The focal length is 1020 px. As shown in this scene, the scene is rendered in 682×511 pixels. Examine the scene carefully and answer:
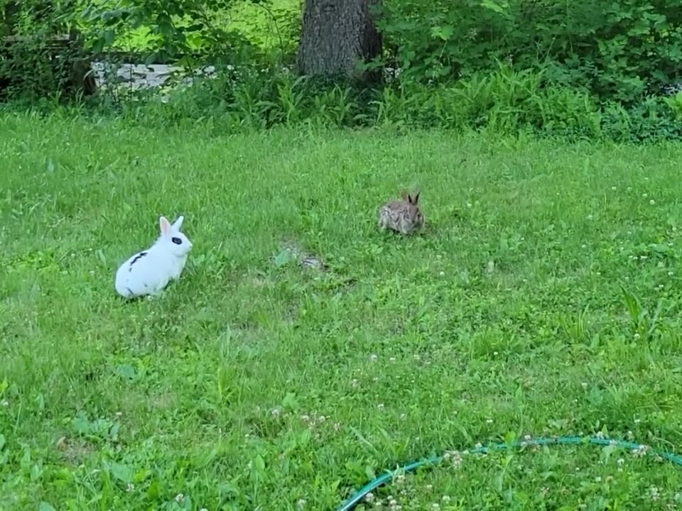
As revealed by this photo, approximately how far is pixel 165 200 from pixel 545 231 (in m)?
2.15

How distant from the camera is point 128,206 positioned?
5703 mm

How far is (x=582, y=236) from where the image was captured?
510 centimetres

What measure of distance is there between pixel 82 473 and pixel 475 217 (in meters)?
2.87

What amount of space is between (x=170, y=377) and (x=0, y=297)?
122 centimetres

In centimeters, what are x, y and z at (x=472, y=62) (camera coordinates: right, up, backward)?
(103, 151, -794)

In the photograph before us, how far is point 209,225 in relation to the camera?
540cm

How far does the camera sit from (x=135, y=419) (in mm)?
3524

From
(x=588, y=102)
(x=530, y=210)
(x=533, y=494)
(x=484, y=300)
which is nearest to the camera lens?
(x=533, y=494)

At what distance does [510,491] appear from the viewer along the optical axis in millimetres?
2990

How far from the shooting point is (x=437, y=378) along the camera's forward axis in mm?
3716

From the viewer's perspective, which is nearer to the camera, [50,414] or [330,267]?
[50,414]

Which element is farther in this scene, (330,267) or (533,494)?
(330,267)

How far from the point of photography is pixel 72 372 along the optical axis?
385cm

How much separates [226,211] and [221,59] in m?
3.28

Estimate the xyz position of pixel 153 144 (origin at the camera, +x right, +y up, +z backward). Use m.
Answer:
(-1.31, 0.78, -7.17)

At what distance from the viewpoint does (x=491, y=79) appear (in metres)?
7.54

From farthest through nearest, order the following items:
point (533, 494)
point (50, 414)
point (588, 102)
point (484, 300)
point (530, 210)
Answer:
point (588, 102) → point (530, 210) → point (484, 300) → point (50, 414) → point (533, 494)

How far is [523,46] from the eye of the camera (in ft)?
26.2

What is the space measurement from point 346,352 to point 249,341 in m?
0.42

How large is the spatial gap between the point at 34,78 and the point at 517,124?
4340 mm

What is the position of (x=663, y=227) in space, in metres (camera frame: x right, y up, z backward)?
(1.64, 0.14, -5.14)

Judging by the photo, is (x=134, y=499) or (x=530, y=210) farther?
(x=530, y=210)
